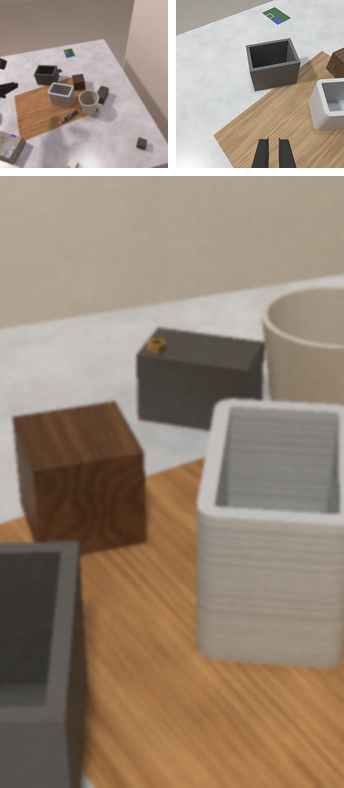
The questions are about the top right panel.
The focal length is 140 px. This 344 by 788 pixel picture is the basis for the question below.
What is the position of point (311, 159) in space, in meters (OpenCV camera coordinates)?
(0.086, 0.126, 0.231)

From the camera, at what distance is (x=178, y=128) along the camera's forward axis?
288mm

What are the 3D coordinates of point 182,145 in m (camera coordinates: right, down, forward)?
(-0.141, 0.112, 0.269)

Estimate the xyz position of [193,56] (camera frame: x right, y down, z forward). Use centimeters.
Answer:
(-17.9, -7.5, 39.6)

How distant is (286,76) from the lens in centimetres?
28.8

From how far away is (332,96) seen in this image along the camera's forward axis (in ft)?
0.866

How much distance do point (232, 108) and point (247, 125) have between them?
0.162ft

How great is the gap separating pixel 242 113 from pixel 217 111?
5.3cm

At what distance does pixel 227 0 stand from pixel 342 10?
2476mm

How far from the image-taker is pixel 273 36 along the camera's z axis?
410mm

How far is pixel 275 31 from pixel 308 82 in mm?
200

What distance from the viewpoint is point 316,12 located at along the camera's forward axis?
17.93 inches

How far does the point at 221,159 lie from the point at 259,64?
0.208 meters

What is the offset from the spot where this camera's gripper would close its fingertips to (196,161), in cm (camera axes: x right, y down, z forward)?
(-11.8, 8.8, 15.0)

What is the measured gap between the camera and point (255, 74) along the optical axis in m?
0.266

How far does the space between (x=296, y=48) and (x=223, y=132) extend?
27.0 centimetres

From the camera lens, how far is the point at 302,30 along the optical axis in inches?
16.27

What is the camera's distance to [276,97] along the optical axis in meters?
0.301

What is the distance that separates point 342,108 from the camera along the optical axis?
269 mm
